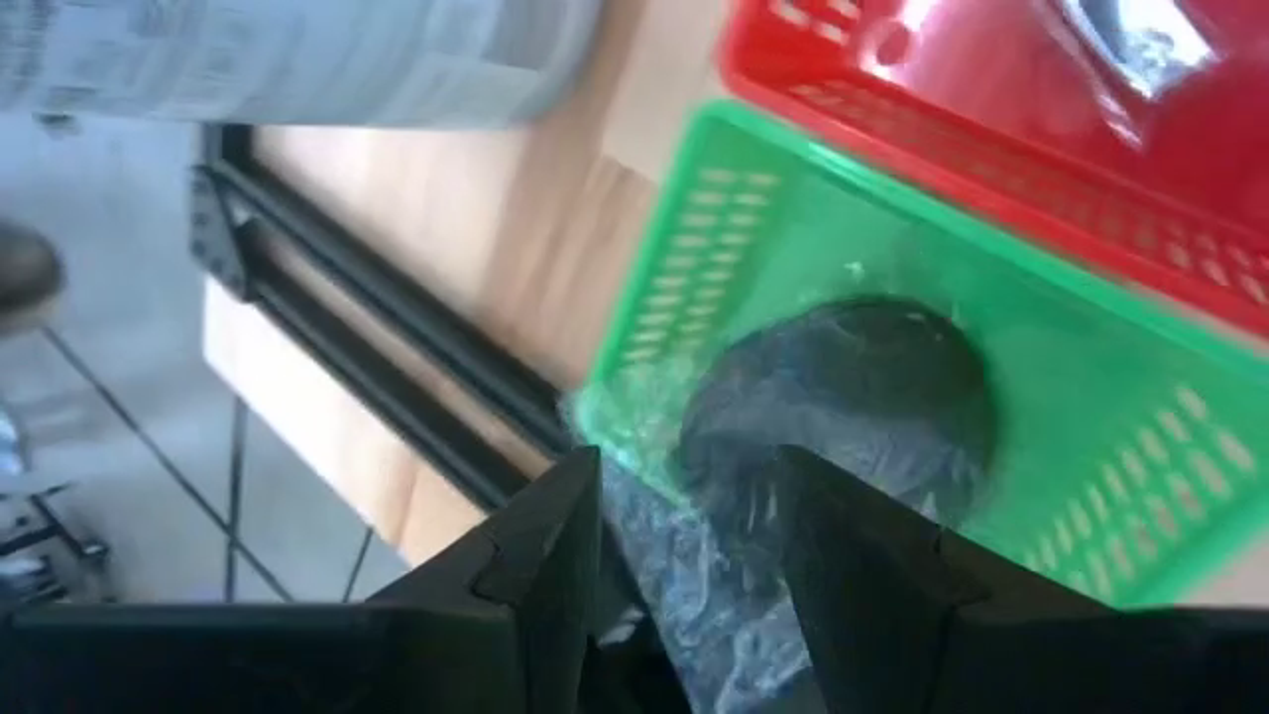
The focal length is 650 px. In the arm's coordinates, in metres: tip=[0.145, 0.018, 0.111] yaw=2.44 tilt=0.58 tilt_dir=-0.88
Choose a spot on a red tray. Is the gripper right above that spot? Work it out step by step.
Red tray: pixel (940, 86)
Where the gripper would land: (878, 340)
Gap right in the picture ≈ 0.013 m
Gap up in the picture ≈ 0.076 m
Picture right, in the arm's axes = (cos(yaw), sin(yaw)) = (cos(2.44), sin(2.44)) = (-0.764, 0.645)
Picture up, in the arm's axes = (-sin(yaw), cos(yaw)) = (-0.645, -0.764)
Move = gap right × picture right + gap up × picture up = 0.013 × (-0.764, 0.645) + 0.076 × (-0.645, -0.764) = (-0.059, -0.050) m
New position = tip + move = (0.145, 0.018) + (-0.059, -0.050) = (0.086, -0.032) m
Distance to move = √((-0.059)² + (-0.050)²) = 0.077 m
Lined up (within 0.02 m)? 0.077 ≥ 0.02, so no
